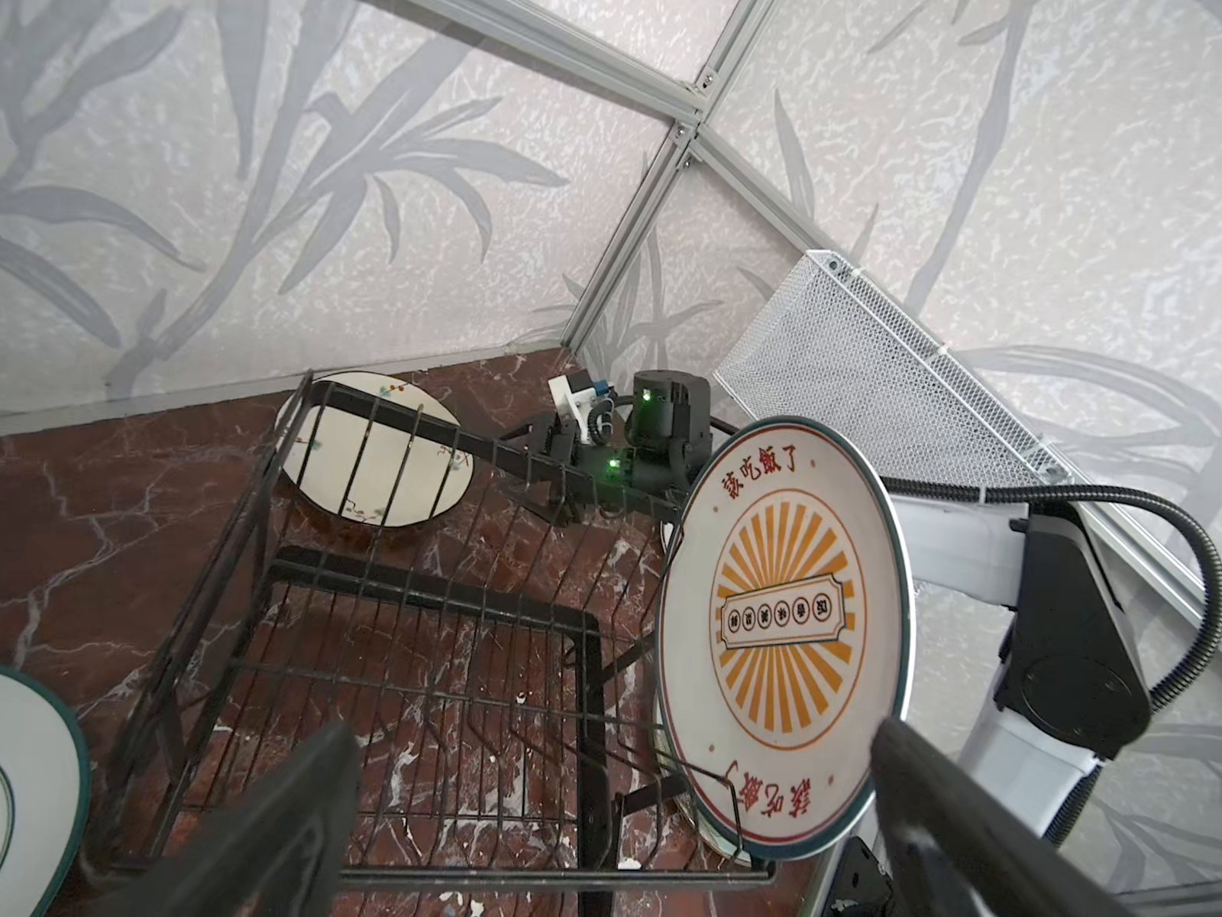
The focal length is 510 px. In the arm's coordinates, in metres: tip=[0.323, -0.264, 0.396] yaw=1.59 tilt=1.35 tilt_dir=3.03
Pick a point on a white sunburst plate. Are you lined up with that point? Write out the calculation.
White sunburst plate: at (781, 634)
Going straight down, the gripper lands at: (416, 893)
Offset right in the picture ~ 0.148 m
Offset up in the picture ~ 0.104 m
Picture right, in the arm's axes = (cos(yaw), sin(yaw)) = (cos(1.59), sin(1.59)) = (-0.019, 1.000)
Picture up, in the arm's axes = (-sin(yaw), cos(yaw)) = (-1.000, -0.019)
Move = offset right * picture right + offset up * picture up = 0.148 * (-0.019, 1.000) + 0.104 * (-1.000, -0.019) = (-0.107, 0.146) m
Goal = tip + move = (0.323, -0.264) + (-0.107, 0.146) = (0.216, -0.118) m
Distance to move = sqrt((-0.107)**2 + 0.146**2) = 0.181 m
Lined up (within 0.02 m)? 0.181 >= 0.02, so no
